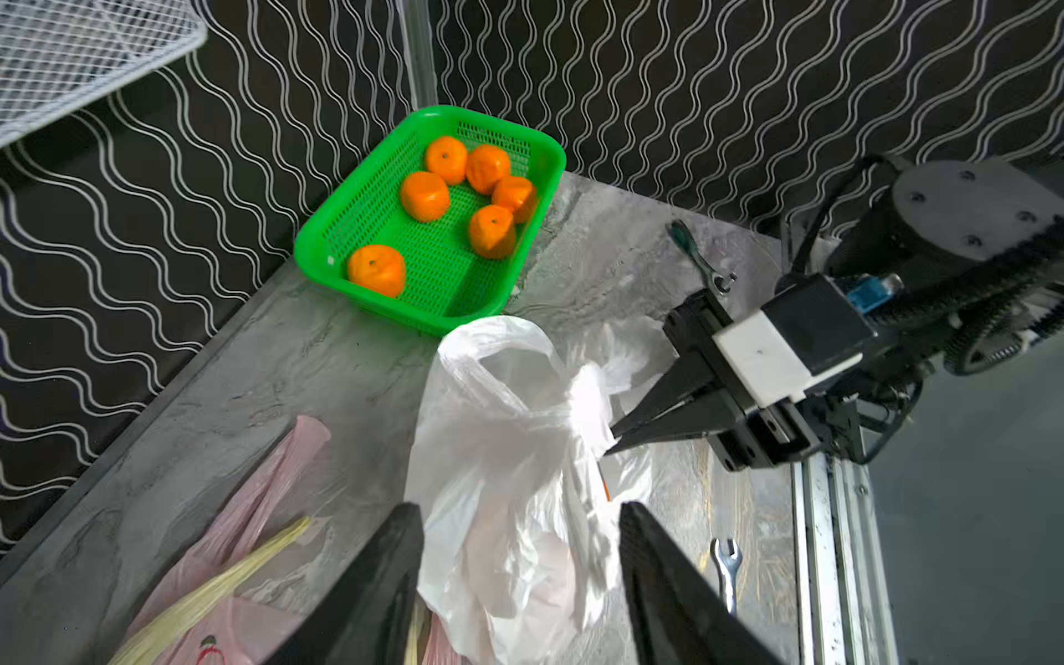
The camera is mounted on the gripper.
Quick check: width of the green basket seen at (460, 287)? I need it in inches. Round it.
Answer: 11
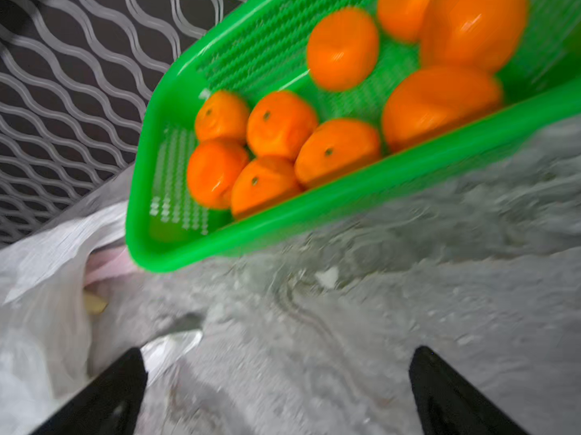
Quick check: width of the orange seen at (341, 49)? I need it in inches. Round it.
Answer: 3
